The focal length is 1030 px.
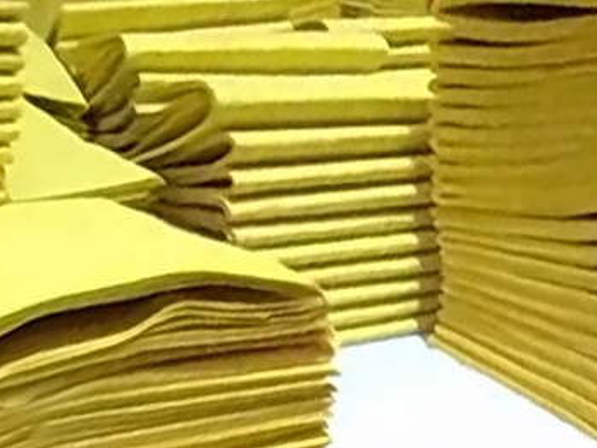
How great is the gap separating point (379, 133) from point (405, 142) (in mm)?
14

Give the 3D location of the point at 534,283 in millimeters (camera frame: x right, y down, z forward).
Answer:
(93, 24, 407)

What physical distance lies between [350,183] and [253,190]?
0.05 meters

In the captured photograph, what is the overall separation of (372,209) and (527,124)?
3.51 inches

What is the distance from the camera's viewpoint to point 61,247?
0.43 metres

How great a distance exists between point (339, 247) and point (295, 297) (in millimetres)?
169

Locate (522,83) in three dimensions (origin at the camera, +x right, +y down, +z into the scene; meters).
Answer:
(0.090, -0.056, 0.412)

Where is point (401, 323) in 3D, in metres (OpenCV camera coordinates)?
(0.048, 0.046, 0.475)

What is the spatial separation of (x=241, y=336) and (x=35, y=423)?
62mm

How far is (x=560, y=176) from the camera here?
1.306ft

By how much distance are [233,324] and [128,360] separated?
3.2 centimetres

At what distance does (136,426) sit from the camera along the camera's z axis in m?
0.28

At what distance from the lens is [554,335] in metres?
0.40

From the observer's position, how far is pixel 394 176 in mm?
475

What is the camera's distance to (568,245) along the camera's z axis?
0.39 meters

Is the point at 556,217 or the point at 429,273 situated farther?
the point at 429,273

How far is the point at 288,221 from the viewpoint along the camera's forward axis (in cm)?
45.0

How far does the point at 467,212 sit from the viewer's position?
17.34 inches

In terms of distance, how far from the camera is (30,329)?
0.25 m

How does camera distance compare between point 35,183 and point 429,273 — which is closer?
point 35,183
